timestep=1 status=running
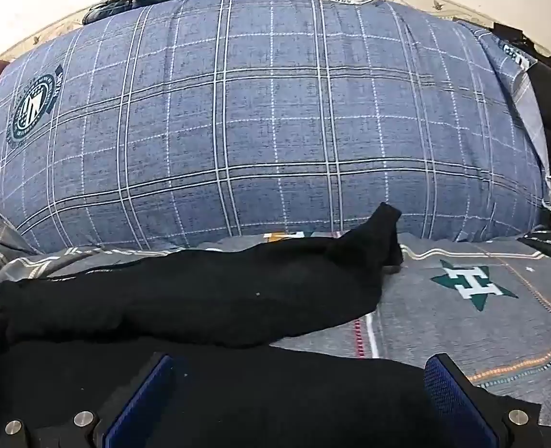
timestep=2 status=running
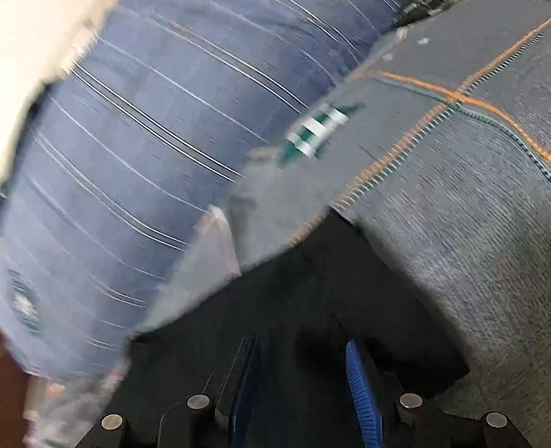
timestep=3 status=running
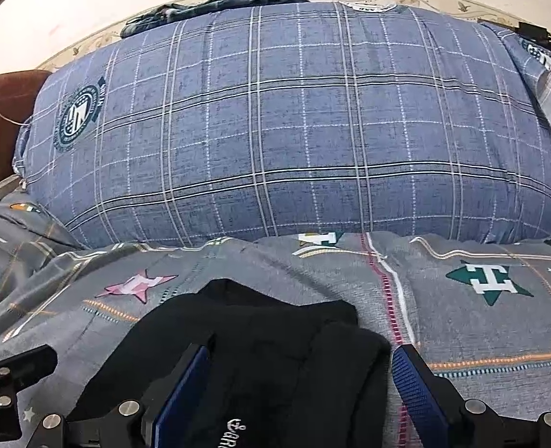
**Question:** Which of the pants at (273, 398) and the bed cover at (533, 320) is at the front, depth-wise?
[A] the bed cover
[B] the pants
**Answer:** [B]

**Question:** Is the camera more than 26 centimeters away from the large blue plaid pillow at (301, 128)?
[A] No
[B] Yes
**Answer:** [B]

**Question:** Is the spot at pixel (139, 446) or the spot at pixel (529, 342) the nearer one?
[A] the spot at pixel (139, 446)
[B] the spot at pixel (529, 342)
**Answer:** [A]

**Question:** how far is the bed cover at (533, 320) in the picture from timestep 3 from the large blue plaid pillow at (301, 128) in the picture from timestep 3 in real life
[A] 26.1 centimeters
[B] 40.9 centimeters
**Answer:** [B]

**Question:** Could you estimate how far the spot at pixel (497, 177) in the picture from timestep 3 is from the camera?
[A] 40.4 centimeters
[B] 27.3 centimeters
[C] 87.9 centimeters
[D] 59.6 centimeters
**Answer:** [A]

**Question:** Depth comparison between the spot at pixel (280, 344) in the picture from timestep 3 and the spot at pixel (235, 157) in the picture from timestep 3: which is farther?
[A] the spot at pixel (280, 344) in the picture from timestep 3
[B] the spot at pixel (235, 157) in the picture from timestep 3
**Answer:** [B]

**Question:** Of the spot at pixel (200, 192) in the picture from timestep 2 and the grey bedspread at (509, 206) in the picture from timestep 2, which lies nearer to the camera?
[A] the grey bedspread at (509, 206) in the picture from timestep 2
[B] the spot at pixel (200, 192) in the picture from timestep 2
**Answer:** [A]

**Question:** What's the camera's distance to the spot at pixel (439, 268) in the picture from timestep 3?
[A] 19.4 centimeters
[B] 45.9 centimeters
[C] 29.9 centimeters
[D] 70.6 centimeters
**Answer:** [C]

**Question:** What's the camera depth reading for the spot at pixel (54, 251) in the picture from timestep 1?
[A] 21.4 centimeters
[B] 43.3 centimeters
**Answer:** [B]

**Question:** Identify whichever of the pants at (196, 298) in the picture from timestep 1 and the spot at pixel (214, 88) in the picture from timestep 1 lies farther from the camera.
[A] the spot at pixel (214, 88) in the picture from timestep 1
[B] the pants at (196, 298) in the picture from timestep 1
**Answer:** [A]

